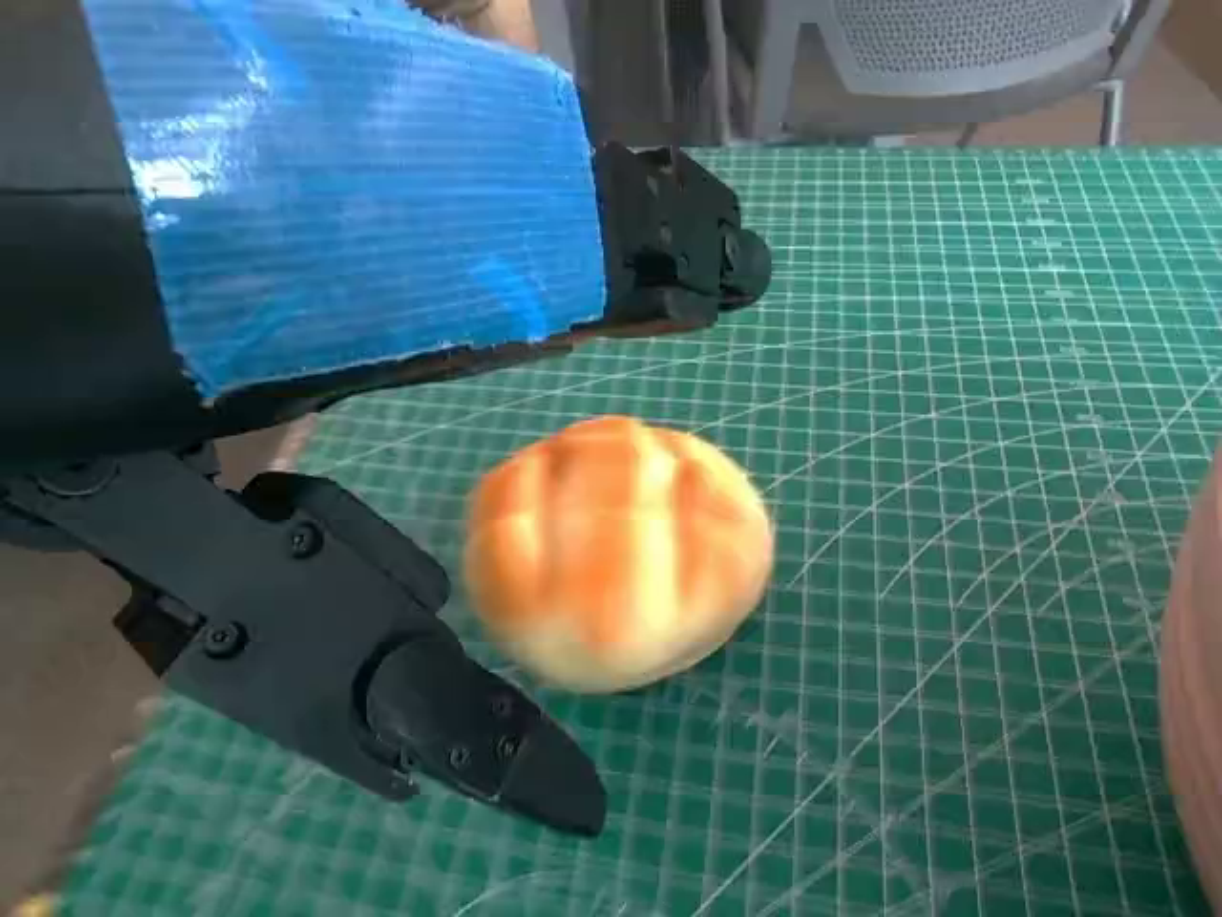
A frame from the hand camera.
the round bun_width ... 7 cm.
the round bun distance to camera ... 17 cm.
